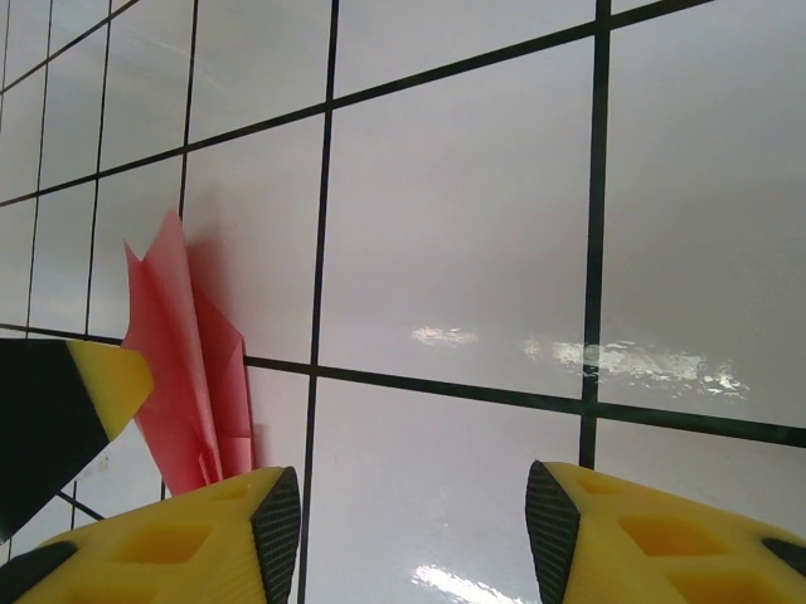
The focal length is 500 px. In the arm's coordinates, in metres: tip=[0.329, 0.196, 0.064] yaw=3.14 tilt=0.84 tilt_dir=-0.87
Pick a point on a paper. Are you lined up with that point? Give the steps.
Paper: at (194, 420)
Going straight down, the gripper lands at: (527, 453)
Offset right in the image ≈ -0.150 m
Offset up in the image ≈ 0.005 m
Image right, in the arm's axes = (cos(yaw), sin(yaw)) = (cos(3.14), sin(3.14)) = (-1.000, 0.002)
Image up, in the arm's axes = (-sin(yaw), cos(yaw)) = (-0.002, -1.000)
Move = offset right × image right + offset up × image up = -0.150 × (-1.000, 0.002) + 0.005 × (-0.002, -1.000) = (0.150, -0.005) m
New position = tip + move = (0.329, 0.196) + (0.150, -0.005) = (0.479, 0.191) m
Length of the move = √(0.150² + (-0.005)²) = 0.150 m
Lined up (within 0.02 m)? 0.150 ≥ 0.02, so no
